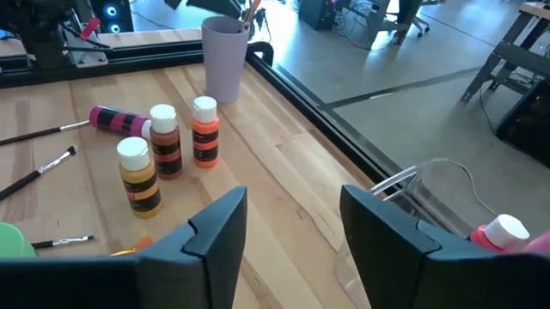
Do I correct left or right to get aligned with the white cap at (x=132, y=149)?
Left.
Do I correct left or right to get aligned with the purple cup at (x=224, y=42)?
Left.
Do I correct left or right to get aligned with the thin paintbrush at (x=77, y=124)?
Left.
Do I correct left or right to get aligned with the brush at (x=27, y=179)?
Left.
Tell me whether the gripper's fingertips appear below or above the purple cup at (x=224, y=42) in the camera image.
Below.
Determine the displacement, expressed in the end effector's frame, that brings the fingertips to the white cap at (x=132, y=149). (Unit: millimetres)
Left: 144 millimetres, down: 35 millimetres, forward: 150 millimetres.
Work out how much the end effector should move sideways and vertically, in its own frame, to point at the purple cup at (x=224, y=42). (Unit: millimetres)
Left: 88 millimetres, up: 63 millimetres.
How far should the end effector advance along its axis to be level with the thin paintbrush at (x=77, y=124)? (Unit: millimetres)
299 millimetres.
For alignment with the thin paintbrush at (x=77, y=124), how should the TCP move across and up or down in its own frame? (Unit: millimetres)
Left: 300 millimetres, down: 51 millimetres.
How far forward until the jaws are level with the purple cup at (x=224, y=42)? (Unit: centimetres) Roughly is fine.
37 centimetres.
